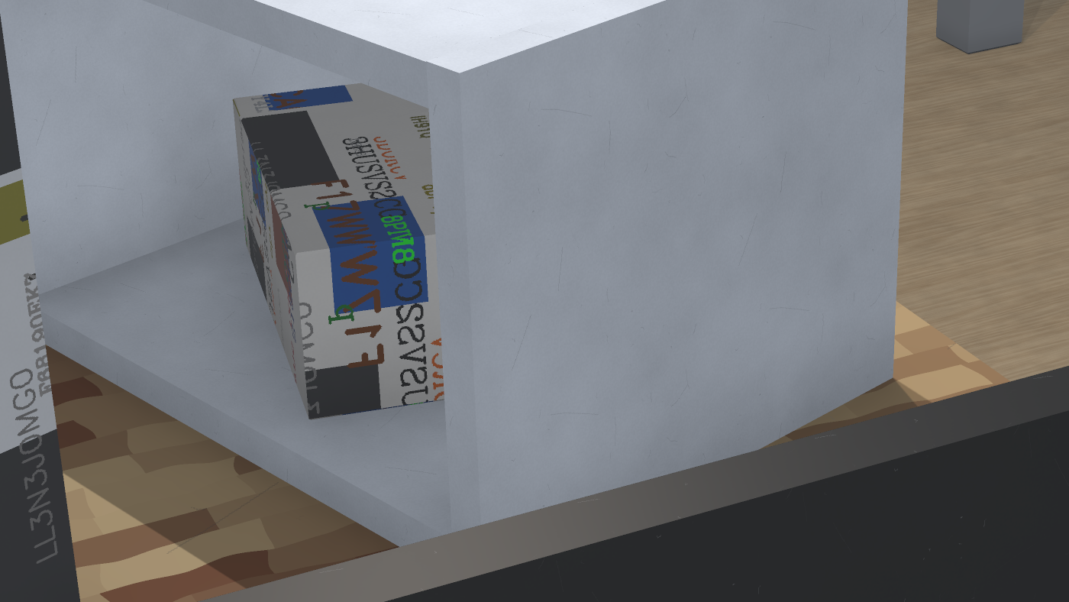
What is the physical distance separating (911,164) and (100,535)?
8.169ft

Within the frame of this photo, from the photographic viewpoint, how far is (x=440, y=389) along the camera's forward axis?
840 mm

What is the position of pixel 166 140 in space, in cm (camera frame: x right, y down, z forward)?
(-14.7, -6.4, 95.2)

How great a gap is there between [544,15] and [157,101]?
0.882 feet

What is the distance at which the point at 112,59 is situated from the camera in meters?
0.922

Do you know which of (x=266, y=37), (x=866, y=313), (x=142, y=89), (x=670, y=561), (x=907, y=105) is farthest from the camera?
(x=907, y=105)

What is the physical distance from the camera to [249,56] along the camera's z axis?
96.8cm

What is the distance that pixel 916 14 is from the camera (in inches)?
146.37

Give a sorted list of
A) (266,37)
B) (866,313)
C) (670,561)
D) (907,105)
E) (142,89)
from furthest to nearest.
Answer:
1. (907,105)
2. (142,89)
3. (866,313)
4. (266,37)
5. (670,561)

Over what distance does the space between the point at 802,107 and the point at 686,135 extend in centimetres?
5.6

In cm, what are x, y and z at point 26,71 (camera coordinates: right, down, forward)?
(-19.1, -8.6, 89.6)

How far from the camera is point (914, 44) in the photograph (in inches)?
141.68

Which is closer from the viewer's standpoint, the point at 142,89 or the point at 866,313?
the point at 866,313

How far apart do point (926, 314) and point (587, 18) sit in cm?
211.9

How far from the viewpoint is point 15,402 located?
2.236ft

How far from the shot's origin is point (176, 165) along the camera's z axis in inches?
37.75

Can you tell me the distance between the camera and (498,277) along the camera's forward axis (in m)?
0.715

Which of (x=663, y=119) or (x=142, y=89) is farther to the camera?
(x=142, y=89)

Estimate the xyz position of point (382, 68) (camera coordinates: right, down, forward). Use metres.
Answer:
(-0.045, -0.069, 0.705)

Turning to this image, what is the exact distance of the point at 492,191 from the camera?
70.2 centimetres

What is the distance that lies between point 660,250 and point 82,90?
0.888 feet

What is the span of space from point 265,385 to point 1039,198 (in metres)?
2.345

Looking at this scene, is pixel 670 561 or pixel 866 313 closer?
pixel 670 561
